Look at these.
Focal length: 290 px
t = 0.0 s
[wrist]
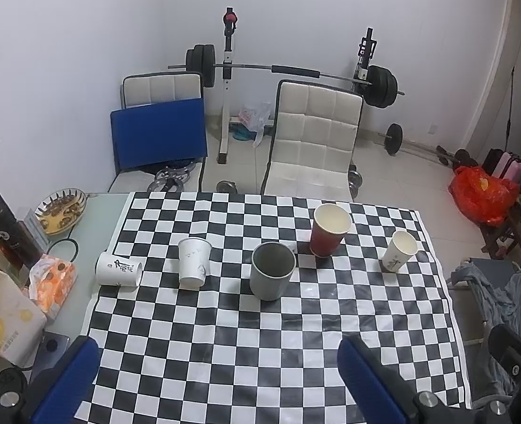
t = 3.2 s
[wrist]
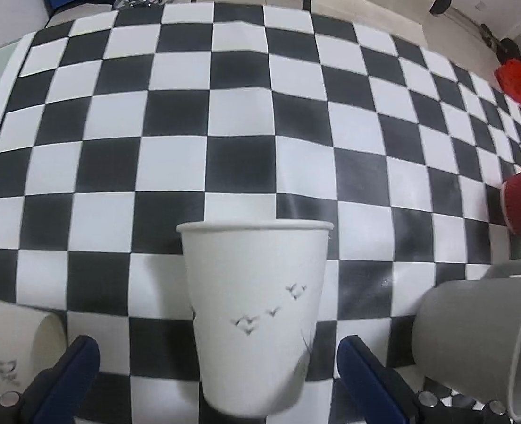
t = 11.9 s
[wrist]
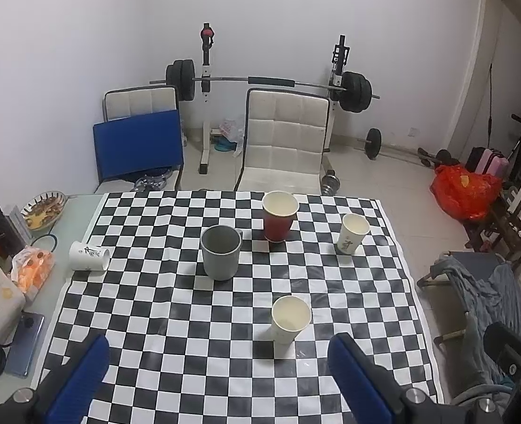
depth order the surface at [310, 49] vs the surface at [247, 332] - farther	The surface at [310, 49]
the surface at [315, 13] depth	1956 millimetres
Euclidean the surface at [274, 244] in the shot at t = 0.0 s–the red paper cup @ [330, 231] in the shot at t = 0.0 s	130 millimetres
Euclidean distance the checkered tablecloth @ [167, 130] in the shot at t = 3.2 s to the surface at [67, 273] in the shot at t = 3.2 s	118 millimetres
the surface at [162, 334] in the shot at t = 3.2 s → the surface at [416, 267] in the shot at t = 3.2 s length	186 millimetres
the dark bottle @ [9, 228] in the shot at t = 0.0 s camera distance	440 millimetres
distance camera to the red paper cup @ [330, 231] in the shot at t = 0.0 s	617 millimetres
